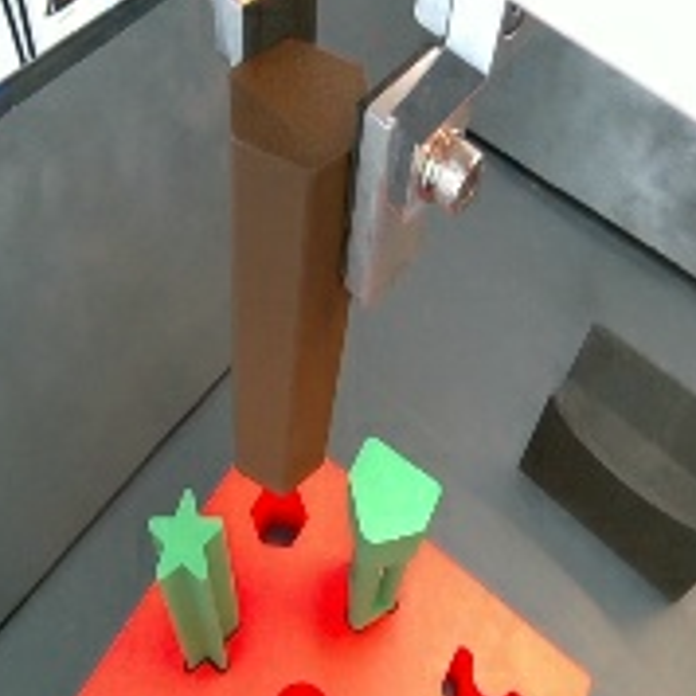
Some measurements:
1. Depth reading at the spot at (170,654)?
34.7 cm
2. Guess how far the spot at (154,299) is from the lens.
45.2 cm
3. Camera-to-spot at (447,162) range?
11.0 cm
